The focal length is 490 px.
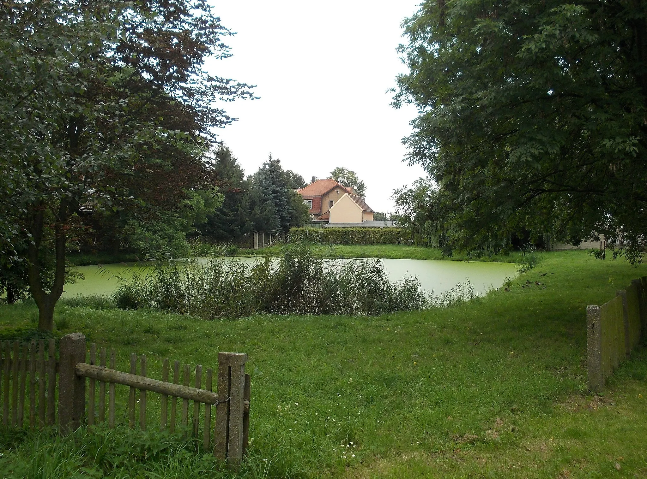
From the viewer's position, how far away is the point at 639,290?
25.1ft

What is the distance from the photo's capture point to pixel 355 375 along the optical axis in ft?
21.2

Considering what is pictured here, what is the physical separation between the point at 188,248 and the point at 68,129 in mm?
6510

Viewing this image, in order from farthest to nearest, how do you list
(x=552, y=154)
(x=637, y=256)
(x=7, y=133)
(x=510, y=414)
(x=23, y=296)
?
(x=23, y=296), (x=637, y=256), (x=552, y=154), (x=510, y=414), (x=7, y=133)

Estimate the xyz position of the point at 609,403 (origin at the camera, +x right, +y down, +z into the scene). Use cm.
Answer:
(298, 171, 515)

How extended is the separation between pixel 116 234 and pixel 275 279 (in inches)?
208

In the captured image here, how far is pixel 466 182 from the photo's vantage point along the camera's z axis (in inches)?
356

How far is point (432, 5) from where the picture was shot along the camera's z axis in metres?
9.16

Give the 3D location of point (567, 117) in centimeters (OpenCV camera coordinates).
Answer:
(391, -196, 791)

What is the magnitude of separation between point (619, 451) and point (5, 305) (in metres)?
14.1

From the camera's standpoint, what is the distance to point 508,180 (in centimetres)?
866

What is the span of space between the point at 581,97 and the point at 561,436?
5.58 meters

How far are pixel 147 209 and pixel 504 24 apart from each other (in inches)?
248

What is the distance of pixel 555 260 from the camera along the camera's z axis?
25531 millimetres

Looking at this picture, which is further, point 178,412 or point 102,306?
point 102,306

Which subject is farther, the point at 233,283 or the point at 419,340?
the point at 233,283

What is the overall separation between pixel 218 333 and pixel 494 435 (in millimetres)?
6130

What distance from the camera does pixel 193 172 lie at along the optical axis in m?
8.17

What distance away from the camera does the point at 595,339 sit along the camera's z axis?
17.5ft

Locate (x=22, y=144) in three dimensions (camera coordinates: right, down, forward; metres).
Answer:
(-2.62, -0.83, 4.29)

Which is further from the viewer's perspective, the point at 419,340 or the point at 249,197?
the point at 249,197

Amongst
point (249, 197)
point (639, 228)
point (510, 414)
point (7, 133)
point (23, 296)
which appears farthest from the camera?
point (249, 197)

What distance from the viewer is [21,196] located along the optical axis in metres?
4.60
